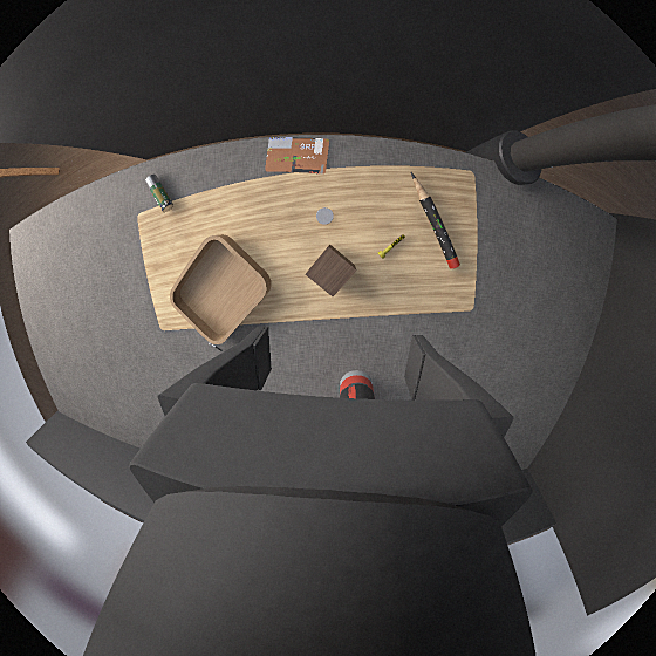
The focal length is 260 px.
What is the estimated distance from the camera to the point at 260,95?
571mm

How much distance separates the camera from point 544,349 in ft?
1.298

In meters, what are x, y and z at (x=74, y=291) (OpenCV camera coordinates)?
(-0.595, -0.087, 0.402)

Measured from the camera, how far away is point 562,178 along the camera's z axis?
880mm

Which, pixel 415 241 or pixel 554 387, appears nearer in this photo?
pixel 415 241

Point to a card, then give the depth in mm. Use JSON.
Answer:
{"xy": [296, 155], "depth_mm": 305}

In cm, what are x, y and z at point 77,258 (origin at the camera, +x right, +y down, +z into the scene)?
(-55.1, -15.4, 37.2)

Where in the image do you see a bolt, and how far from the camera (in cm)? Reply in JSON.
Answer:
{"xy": [390, 246], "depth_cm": 34.1}

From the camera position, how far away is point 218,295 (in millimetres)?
387

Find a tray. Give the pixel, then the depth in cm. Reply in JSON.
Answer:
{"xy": [219, 288], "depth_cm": 38.3}

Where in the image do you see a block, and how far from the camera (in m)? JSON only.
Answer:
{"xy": [330, 271], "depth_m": 0.322}

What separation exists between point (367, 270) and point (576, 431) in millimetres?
638

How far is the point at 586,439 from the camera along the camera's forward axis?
0.350 meters

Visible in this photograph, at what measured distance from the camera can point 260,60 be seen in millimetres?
378

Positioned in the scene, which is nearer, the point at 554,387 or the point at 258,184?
the point at 258,184

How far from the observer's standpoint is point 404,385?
0.437 meters

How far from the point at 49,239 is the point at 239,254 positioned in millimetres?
582

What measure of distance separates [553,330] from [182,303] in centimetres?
68.9

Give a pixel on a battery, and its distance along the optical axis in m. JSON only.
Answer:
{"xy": [159, 193], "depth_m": 0.310}

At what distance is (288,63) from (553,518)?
4.401ft

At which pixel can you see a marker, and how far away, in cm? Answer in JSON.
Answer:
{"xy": [437, 225], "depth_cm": 31.7}

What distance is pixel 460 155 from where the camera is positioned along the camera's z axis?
0.289m

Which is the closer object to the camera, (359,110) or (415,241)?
(415,241)
